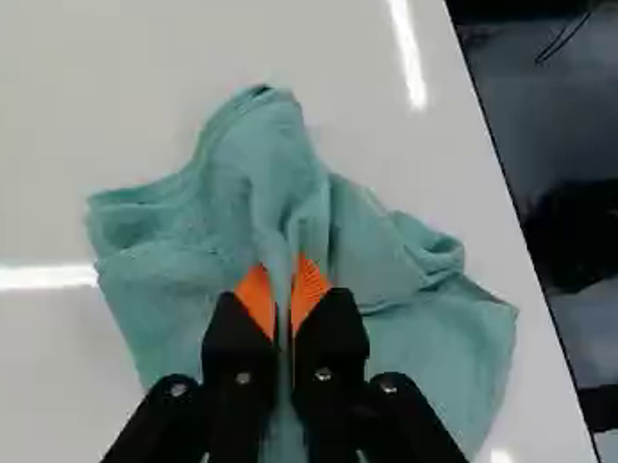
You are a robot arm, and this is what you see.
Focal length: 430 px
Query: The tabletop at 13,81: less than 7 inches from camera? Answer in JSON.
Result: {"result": false}
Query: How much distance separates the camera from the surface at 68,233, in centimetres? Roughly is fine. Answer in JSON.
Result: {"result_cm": 23}
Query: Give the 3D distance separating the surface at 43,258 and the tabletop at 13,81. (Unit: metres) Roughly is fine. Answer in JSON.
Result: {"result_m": 0.12}
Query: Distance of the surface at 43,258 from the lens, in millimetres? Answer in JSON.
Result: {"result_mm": 227}
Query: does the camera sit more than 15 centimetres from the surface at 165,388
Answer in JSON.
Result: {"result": false}
